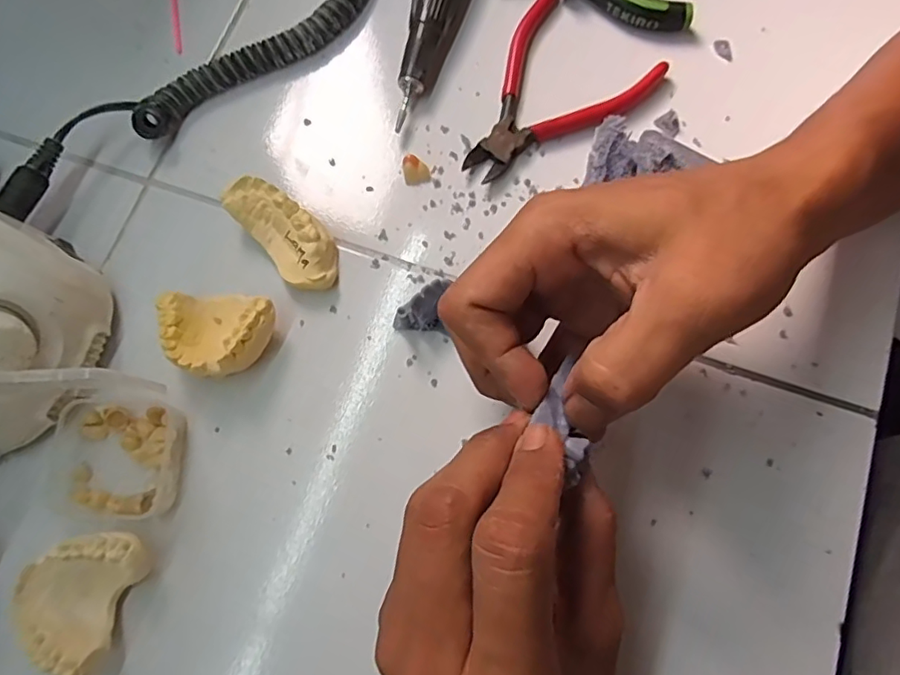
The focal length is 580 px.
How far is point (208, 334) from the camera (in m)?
0.274
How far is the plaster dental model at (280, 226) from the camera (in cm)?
30.4
